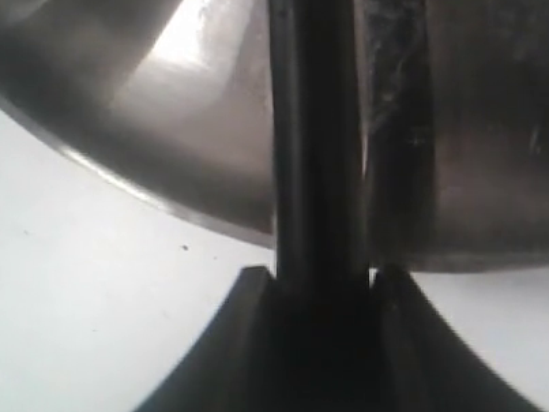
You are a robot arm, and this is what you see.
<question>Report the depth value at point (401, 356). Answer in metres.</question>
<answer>0.09 m.</answer>
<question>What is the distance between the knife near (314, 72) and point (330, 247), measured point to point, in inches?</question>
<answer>Roughly 1 in in a straight line.</answer>
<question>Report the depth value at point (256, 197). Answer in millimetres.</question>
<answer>Roughly 151 mm from the viewpoint.</answer>
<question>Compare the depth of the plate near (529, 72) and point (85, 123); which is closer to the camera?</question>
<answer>That's the plate near (529, 72).</answer>
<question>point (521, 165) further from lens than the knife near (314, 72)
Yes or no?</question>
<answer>Yes</answer>
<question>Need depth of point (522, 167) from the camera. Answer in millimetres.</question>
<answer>It's roughly 130 mm from the lens.</answer>
